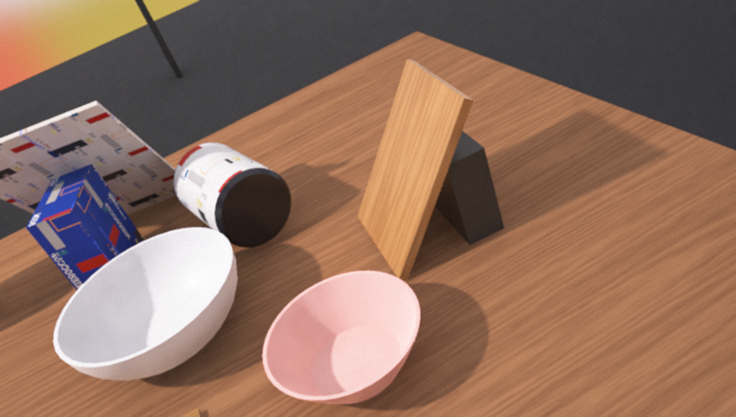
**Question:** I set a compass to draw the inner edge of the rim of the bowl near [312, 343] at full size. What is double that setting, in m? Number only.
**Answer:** 0.101

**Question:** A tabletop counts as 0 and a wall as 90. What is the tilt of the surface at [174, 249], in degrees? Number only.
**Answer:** 69

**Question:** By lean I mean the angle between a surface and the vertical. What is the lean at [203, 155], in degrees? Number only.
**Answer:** 90

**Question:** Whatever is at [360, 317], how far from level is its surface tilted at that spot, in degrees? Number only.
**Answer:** 55

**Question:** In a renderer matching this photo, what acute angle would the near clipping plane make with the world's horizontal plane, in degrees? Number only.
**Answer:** 57

